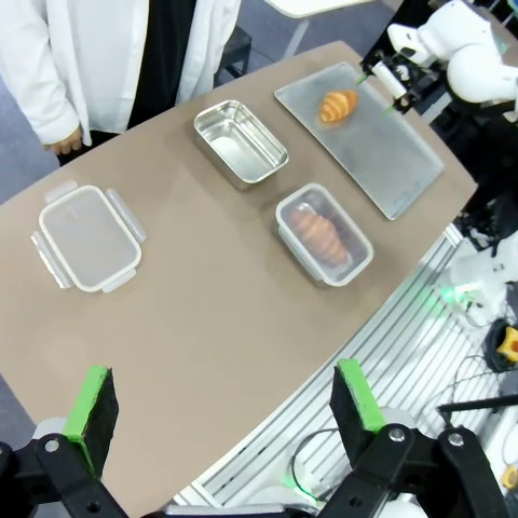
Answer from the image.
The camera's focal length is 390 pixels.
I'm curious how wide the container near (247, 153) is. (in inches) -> 7 in
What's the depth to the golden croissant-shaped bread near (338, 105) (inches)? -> 34 in
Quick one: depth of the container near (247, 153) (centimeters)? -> 80 cm
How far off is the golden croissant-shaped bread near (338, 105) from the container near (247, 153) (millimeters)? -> 275 mm
